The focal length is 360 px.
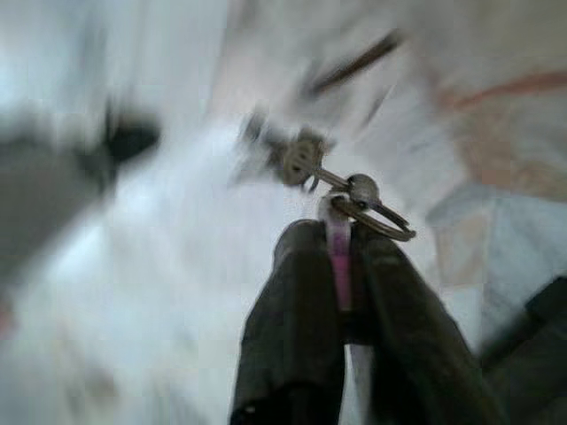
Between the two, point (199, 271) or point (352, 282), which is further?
point (199, 271)

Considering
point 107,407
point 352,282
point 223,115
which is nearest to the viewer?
point 352,282

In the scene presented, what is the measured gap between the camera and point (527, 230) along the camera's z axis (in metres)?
0.883

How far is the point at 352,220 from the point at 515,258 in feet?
3.282

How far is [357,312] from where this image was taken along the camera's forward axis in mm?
71

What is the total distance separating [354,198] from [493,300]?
101.0 centimetres

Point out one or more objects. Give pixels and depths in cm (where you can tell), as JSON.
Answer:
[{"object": "purple tag", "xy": [339, 258], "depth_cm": 8.1}, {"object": "key ring", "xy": [377, 212]}]

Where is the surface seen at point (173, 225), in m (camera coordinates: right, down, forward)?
(-0.202, 0.032, 0.659)

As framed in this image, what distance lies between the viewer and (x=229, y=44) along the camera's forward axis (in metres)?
0.574

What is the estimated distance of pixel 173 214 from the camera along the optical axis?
0.650 m

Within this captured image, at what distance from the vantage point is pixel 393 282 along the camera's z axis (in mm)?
65

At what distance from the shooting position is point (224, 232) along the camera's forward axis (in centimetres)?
68.2

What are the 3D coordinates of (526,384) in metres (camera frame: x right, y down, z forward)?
(0.619, 0.447, 0.891)

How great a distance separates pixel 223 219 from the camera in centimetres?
67.2

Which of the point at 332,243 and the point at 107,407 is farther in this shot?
the point at 107,407

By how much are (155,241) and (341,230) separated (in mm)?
633

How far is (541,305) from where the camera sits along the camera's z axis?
94.8 cm

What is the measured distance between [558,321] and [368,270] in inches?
44.92
